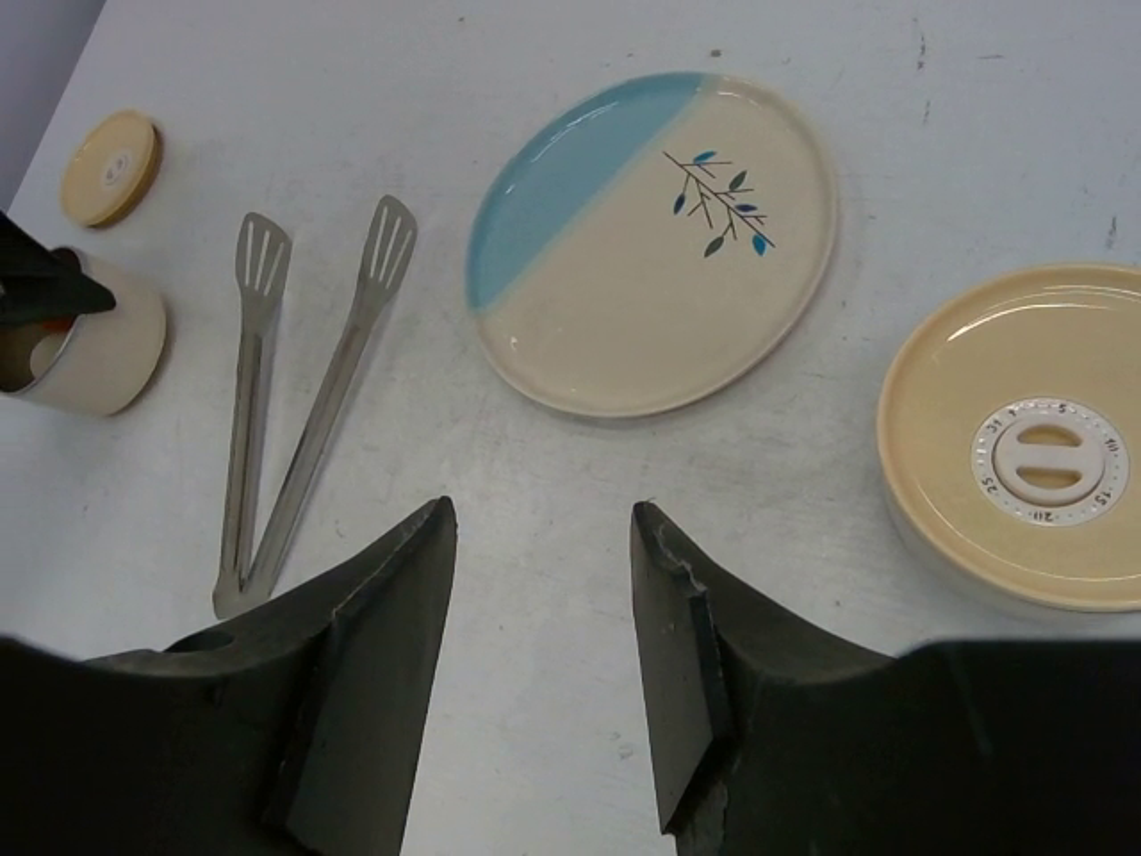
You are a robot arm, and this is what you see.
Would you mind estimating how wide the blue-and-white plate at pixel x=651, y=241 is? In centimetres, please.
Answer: 20.6 centimetres wide.
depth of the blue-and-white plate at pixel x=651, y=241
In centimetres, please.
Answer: Around 37.8 centimetres.
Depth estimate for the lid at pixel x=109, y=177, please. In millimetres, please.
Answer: That's 618 millimetres.
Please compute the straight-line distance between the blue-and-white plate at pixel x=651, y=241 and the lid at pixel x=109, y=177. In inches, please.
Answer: Best guess: 20.9 inches.
